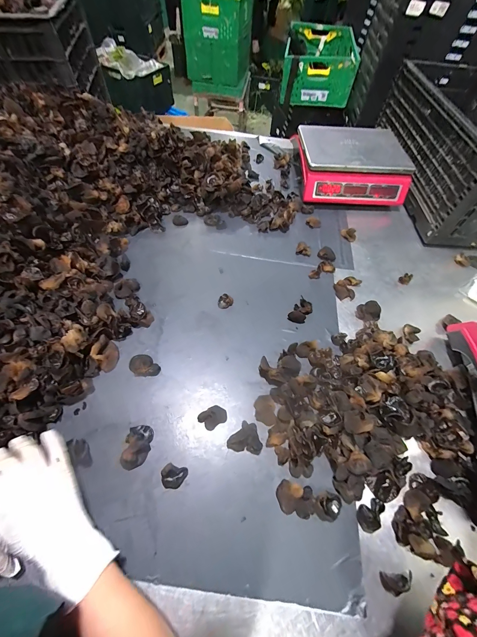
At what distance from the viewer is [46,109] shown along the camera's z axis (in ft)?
2.42

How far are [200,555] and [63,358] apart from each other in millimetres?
356

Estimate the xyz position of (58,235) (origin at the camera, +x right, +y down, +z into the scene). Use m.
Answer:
(-0.415, -0.192, 0.605)

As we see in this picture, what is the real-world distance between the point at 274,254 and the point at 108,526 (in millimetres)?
627

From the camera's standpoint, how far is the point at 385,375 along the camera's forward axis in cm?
45.4

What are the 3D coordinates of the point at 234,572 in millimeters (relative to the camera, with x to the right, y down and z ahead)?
(-6, 337, 349)

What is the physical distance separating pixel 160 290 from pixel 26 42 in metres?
0.91

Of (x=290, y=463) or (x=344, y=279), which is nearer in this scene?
(x=290, y=463)

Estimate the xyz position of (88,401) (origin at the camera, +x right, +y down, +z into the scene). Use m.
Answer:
(-0.261, 0.145, 0.457)

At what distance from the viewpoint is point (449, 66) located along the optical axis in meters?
1.18

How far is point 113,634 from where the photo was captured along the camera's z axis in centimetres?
26.4

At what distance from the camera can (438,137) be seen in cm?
83.2

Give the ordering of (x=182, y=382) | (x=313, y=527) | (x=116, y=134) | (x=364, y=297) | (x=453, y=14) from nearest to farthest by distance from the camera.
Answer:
(x=313, y=527), (x=182, y=382), (x=364, y=297), (x=116, y=134), (x=453, y=14)

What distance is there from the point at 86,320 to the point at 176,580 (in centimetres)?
42.3

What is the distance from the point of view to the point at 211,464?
412mm

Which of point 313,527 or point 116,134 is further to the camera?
point 116,134

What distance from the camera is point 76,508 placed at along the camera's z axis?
0.33 metres

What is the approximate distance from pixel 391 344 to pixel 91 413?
1.853 ft

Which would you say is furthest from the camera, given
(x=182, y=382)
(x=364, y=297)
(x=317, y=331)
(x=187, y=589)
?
(x=364, y=297)

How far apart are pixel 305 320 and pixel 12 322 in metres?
0.56

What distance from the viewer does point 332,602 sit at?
0.34 meters

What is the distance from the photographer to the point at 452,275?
72.2 centimetres

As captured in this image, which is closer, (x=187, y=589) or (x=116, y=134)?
(x=187, y=589)
